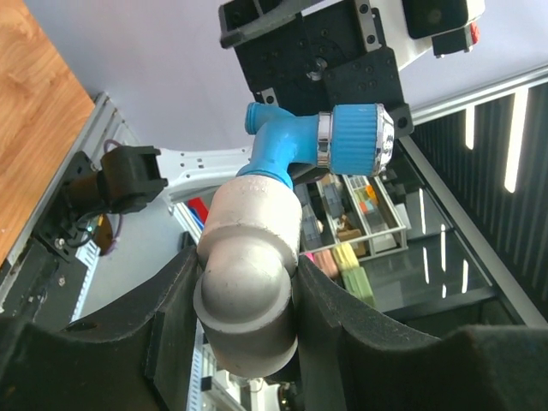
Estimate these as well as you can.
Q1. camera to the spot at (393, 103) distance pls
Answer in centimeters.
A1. I'd say 27 cm.

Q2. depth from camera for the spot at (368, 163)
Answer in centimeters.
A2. Somewhere near 19 cm.

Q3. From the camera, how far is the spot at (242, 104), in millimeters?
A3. Estimated at 801 mm.

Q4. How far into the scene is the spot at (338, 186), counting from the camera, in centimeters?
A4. Around 496 cm.

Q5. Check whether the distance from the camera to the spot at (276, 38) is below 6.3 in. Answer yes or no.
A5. no

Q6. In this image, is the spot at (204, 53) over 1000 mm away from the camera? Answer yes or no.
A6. no

